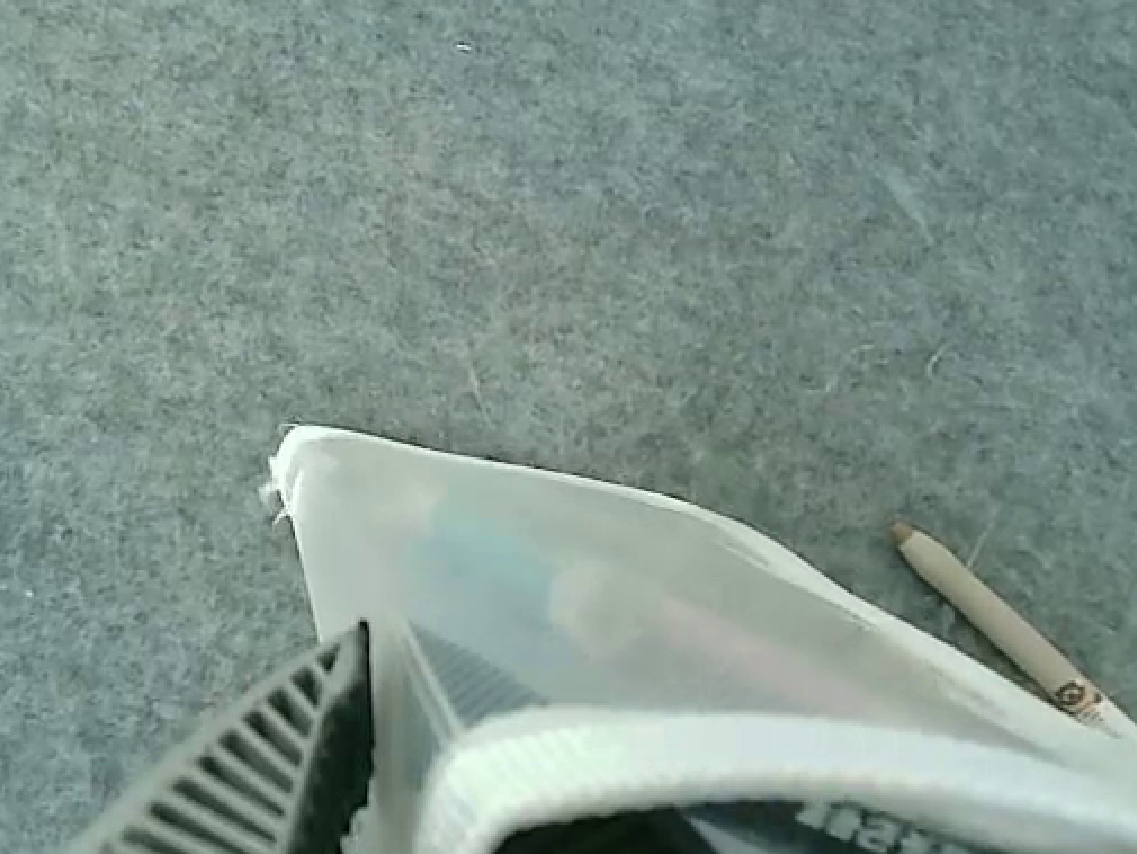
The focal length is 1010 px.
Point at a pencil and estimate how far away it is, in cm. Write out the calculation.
Position in the image: (991, 614)
Edge pixels: (895, 526), (1119, 735)
Size in the image = √((1119 − 895)² + (735 − 526)²) = 306 px
Actual size ≈ 8.5 cm
Distance from the camera = focal length × actual size / size in the image = 1010 × 8.5 / 306 = 28.1 cm
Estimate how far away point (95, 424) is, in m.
0.27
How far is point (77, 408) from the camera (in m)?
0.27
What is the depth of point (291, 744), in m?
0.11
